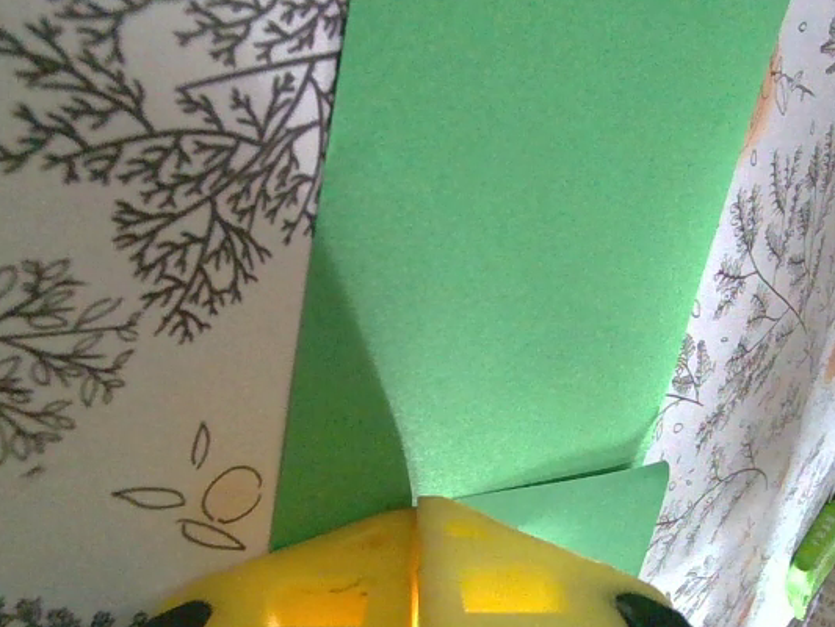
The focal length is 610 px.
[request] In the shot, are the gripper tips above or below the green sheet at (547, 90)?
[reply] In the shot, the gripper tips are below the green sheet at (547, 90).
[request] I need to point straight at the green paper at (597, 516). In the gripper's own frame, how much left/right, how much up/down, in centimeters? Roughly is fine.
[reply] Go 4 cm right and 3 cm down.
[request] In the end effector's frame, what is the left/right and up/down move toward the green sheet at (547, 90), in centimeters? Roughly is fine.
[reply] Go 2 cm right and 6 cm up.
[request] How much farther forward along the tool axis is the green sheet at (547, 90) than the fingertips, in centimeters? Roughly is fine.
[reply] It's 2 cm.
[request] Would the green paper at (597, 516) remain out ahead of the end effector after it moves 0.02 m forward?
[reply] Yep
